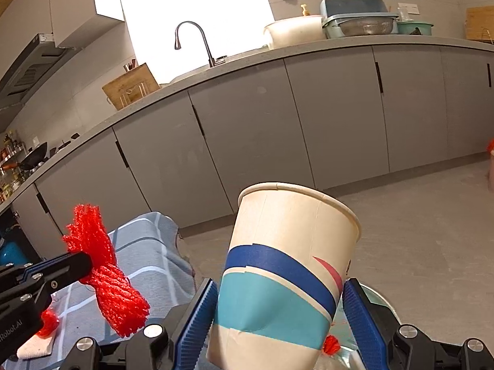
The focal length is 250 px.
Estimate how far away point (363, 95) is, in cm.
95.9
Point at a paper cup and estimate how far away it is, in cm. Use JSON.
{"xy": [286, 299], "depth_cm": 9.5}
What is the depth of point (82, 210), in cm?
14.2
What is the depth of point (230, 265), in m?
0.107
